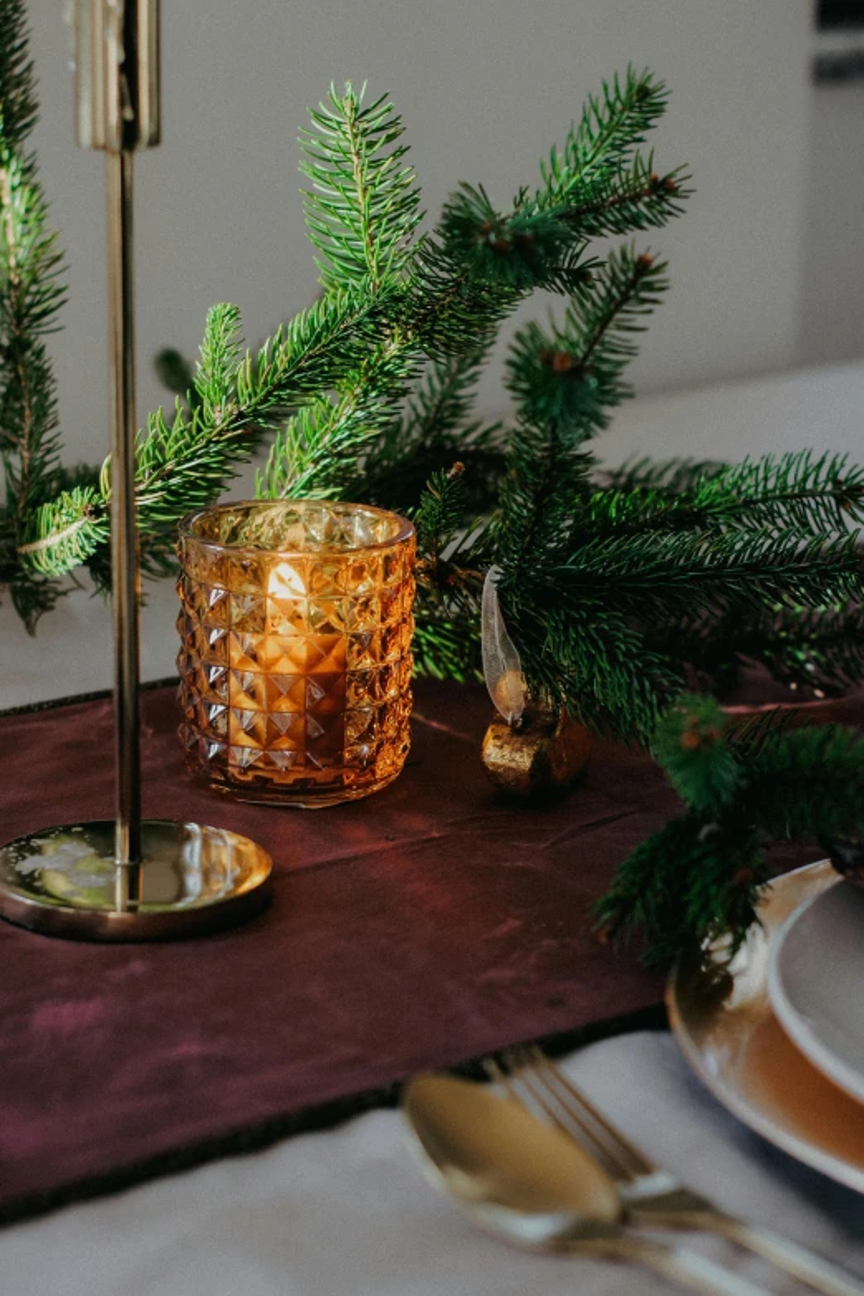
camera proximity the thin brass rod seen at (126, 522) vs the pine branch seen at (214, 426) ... The thin brass rod.
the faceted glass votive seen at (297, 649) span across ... 2.7 inches.
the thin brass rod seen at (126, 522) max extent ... 7.9 inches.
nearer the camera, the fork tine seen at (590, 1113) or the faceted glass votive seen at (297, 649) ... The fork tine.
